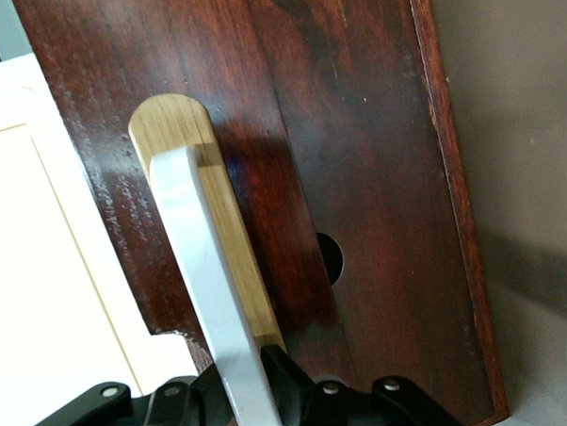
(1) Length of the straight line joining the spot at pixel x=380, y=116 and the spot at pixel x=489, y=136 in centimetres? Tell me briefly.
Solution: 6.1cm
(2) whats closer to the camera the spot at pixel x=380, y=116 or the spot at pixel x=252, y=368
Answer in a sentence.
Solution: The spot at pixel x=252, y=368 is closest.
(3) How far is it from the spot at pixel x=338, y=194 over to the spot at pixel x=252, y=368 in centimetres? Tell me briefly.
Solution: About 13.6cm, straight-line.
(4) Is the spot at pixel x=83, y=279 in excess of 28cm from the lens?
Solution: no
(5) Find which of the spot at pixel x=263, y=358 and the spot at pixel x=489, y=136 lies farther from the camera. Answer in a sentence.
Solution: The spot at pixel x=489, y=136 is the farther one.
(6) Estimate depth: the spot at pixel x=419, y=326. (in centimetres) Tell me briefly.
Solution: About 25.2cm.
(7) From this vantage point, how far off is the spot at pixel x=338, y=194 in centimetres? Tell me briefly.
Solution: About 23.1cm from the camera.
